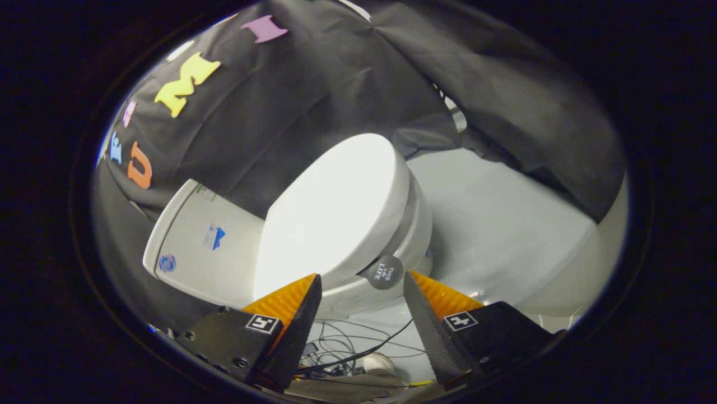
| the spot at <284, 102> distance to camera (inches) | 26.6 |
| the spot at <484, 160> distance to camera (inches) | 25.4 |
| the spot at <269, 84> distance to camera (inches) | 22.4 |
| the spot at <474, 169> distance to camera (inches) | 26.0 |
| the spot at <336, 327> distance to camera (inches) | 20.5 |
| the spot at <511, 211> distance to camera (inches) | 18.3 |
